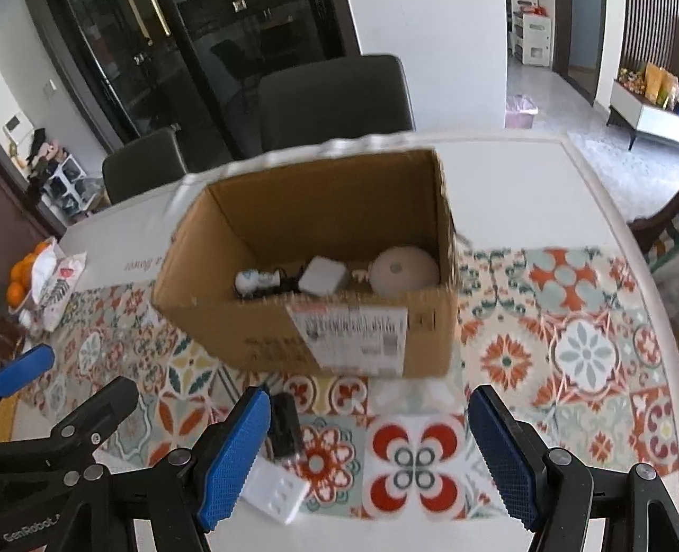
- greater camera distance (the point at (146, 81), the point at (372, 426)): The point at (146, 81)
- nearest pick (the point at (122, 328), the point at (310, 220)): The point at (310, 220)
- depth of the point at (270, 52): 1203 mm
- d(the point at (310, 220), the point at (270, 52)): 1324 mm
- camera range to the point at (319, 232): 351 mm
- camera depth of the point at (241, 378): 342 mm
